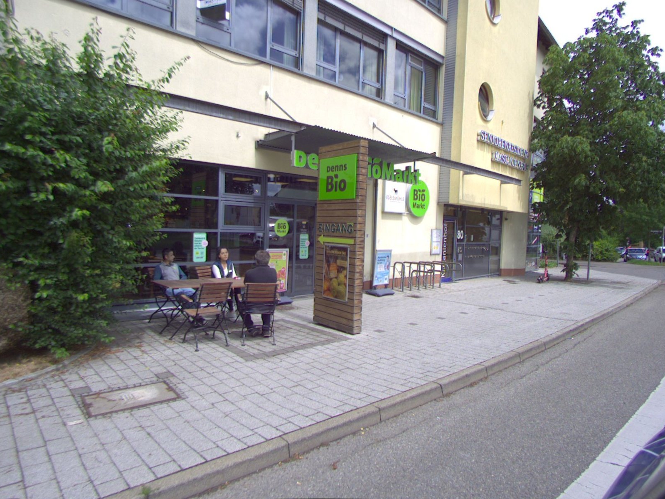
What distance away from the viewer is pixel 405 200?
487 inches

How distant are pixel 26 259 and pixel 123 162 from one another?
1.42 metres

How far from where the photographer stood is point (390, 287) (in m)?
11.1

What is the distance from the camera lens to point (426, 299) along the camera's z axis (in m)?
10.4

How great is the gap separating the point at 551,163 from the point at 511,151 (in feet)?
13.7

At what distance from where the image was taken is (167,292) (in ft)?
20.0

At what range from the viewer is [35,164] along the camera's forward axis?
407 centimetres

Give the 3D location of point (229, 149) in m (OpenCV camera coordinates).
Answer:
(-2.15, -2.02, 8.54)

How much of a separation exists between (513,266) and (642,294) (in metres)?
6.01

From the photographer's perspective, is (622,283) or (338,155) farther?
(622,283)

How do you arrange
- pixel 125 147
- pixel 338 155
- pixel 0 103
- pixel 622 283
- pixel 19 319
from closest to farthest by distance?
pixel 0 103 → pixel 19 319 → pixel 125 147 → pixel 338 155 → pixel 622 283

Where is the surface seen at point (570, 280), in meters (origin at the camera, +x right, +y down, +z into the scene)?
(9.66, 1.20, 16.97)

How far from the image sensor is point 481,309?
9.24m

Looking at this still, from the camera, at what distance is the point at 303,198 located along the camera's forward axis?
32.6 feet

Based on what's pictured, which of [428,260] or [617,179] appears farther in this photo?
[617,179]

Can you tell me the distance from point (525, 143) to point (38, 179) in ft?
55.8

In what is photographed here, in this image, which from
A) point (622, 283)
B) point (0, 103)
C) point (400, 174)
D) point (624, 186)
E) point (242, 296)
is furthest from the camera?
point (622, 283)

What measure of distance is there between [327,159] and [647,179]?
13.8 m

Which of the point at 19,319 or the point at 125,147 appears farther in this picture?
the point at 125,147

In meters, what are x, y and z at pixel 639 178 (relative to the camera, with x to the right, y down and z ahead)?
(10.88, -2.41, 14.82)

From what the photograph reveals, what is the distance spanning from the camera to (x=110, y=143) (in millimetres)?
4699

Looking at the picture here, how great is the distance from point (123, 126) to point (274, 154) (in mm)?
5026

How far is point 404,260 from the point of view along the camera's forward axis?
12635 mm
